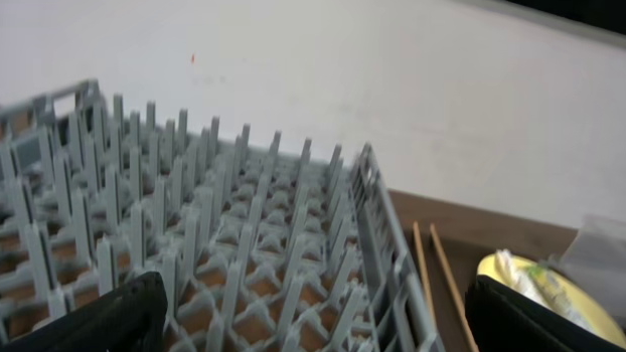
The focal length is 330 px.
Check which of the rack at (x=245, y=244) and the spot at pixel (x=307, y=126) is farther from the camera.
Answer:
spot at pixel (x=307, y=126)
